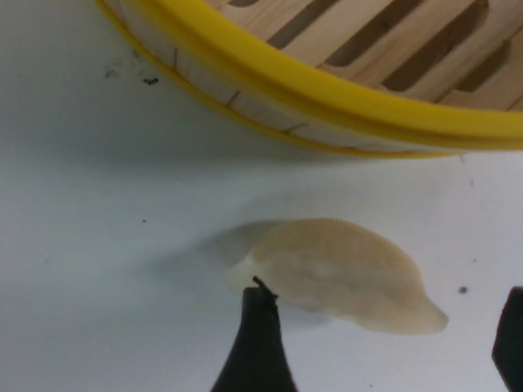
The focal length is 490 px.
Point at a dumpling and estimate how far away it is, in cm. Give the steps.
Position in the image: (335, 270)
Endpoints: (332, 314), (356, 225)
Size in the image = √((356 - 332)² + (314 - 225)²) = 92 px
Actual size ≈ 3.0 cm
Distance from the camera = focal length × actual size / size in the image = 490 × 3.0 / 92 = 16.0 cm
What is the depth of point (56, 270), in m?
0.159
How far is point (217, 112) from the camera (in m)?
0.161
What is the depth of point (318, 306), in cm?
15.9
